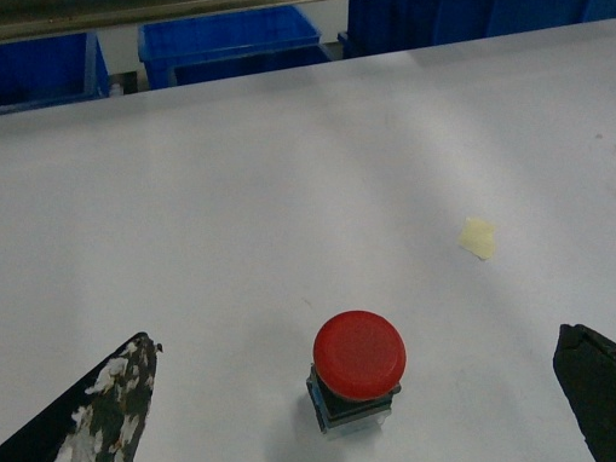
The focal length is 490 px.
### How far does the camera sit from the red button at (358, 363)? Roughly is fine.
Somewhere near 0.19m.

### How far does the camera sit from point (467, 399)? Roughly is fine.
Somewhere near 0.26m.

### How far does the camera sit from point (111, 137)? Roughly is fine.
Somewhere near 0.40m.

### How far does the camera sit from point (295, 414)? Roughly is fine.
Somewhere near 0.25m.

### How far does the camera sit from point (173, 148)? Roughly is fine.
Somewhere near 0.39m.

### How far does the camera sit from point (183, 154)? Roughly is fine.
Somewhere near 0.38m.

